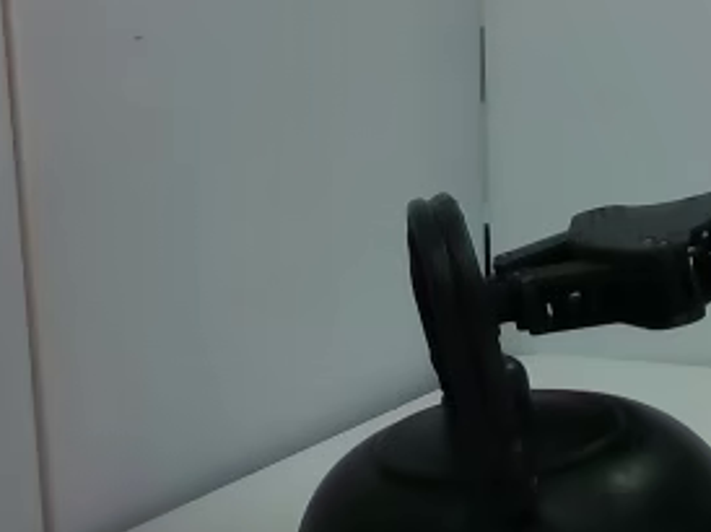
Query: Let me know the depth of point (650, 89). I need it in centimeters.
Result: 90.9 centimeters
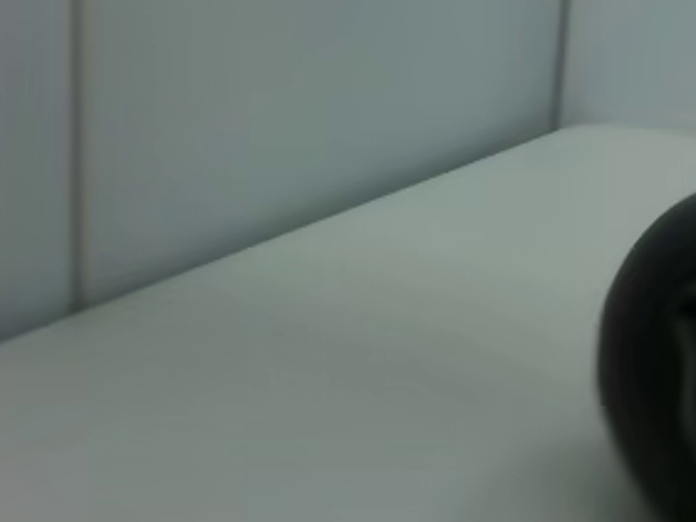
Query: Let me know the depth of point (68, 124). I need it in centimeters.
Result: 52.1 centimeters
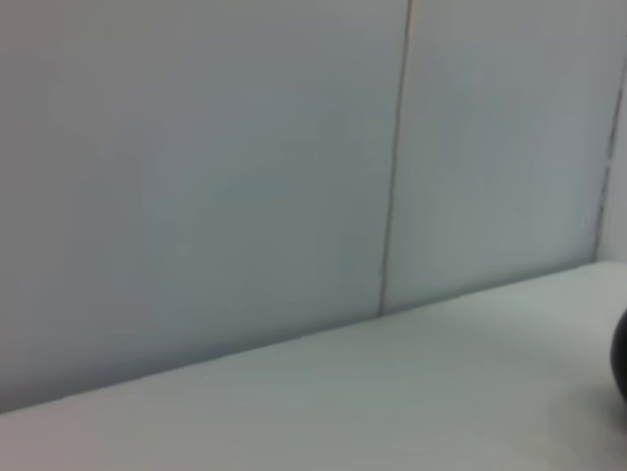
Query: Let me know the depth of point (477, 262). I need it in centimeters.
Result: 75.5 centimeters
